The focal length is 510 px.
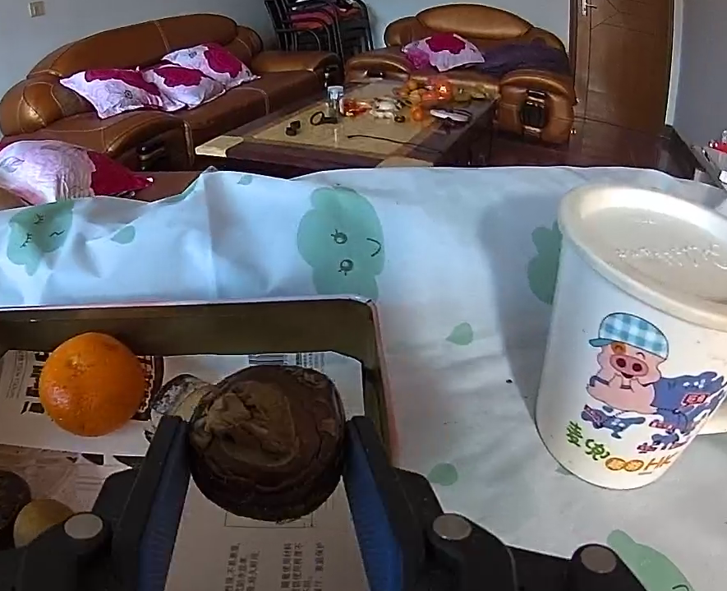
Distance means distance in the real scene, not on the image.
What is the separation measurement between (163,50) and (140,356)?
119.38 inches

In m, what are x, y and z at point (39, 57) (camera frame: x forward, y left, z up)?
(2.138, 1.724, 1.356)

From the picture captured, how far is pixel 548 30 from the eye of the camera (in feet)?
11.509

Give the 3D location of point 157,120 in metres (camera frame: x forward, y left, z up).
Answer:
(1.974, 0.872, 0.775)

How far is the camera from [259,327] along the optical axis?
219 millimetres

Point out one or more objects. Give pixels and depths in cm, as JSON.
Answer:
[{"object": "soft brown fruit", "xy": [269, 450], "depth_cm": 10.4}]

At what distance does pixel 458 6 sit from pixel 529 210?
3.876 m

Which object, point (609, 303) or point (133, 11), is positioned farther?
point (133, 11)

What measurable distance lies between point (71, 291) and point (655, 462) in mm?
282

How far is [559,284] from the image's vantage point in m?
0.187

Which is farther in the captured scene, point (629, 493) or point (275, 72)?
point (275, 72)

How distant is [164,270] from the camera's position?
0.788 ft

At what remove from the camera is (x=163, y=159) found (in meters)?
2.013

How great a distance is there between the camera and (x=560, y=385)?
0.618ft

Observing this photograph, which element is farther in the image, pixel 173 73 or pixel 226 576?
pixel 173 73

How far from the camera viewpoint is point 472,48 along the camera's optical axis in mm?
3146

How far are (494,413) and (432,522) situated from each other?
152mm

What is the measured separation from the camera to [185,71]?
245.0cm
